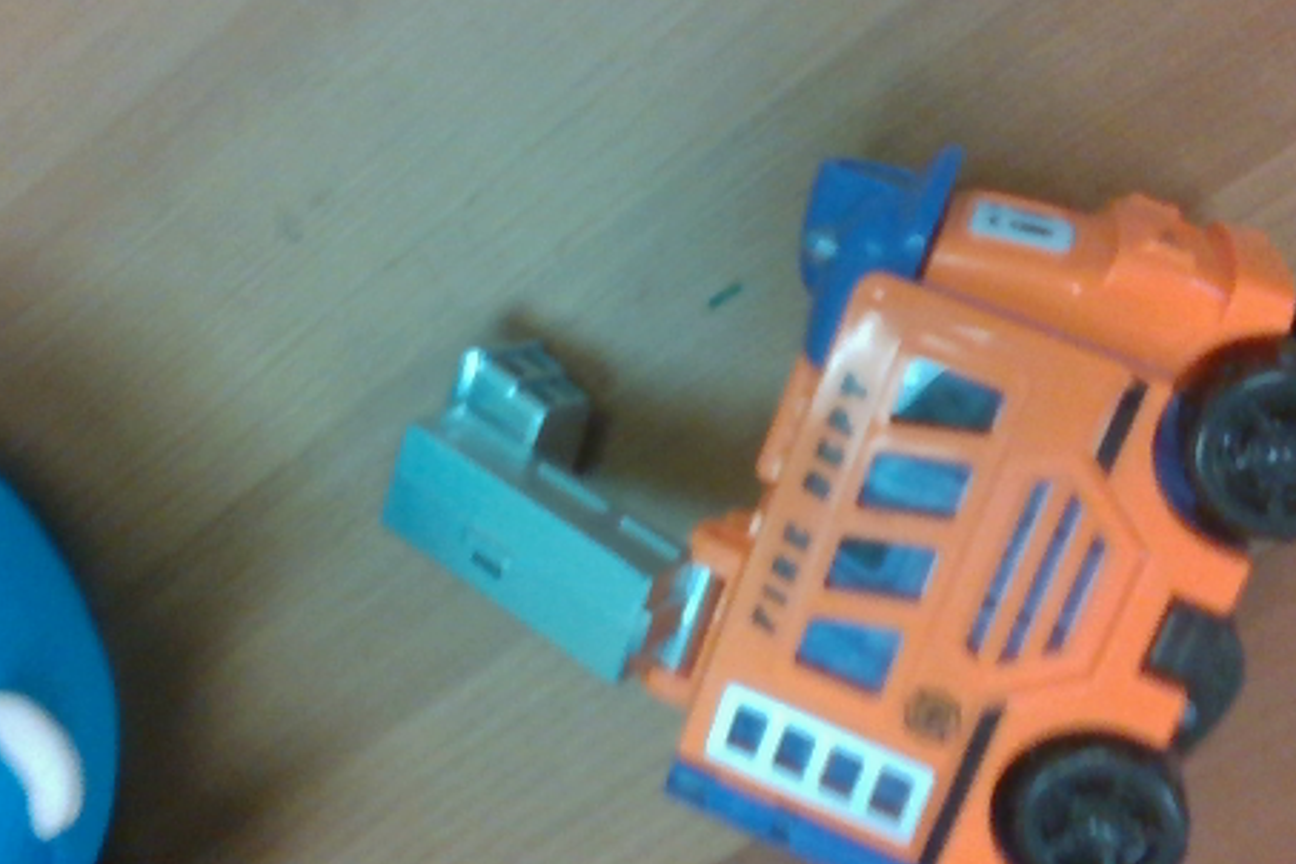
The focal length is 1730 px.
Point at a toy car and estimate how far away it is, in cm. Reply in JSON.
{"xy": [951, 653], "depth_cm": 18.7}
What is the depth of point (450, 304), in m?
0.237
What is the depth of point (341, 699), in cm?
25.5
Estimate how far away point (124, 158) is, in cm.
24.3
